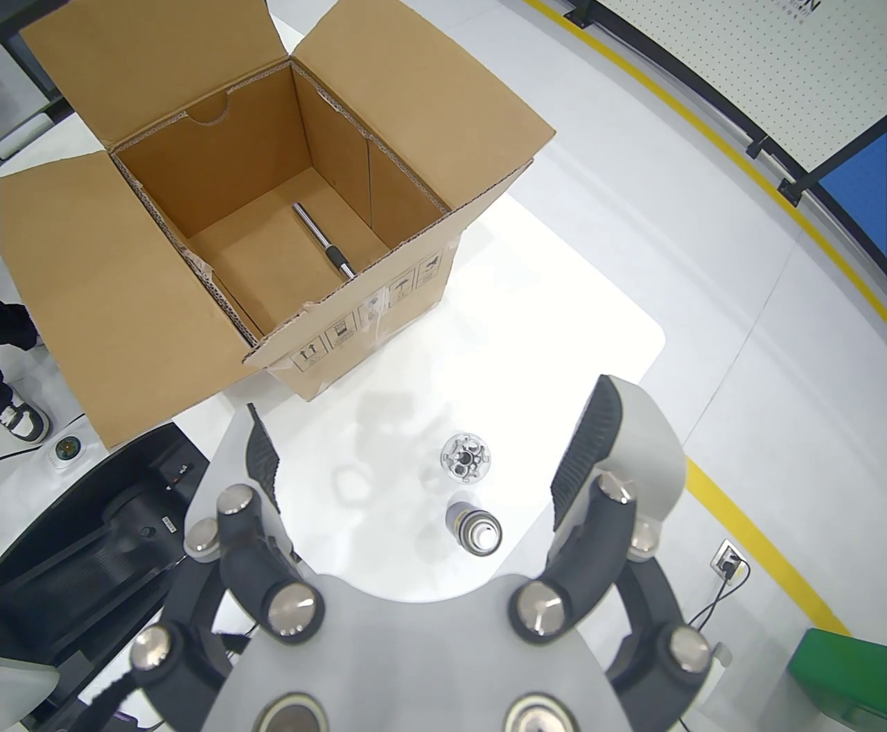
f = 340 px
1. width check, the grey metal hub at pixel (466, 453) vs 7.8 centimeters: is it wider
Nope
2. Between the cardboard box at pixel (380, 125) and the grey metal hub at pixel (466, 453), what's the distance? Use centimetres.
37.8 centimeters
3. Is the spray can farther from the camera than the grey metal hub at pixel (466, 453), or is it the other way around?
The grey metal hub
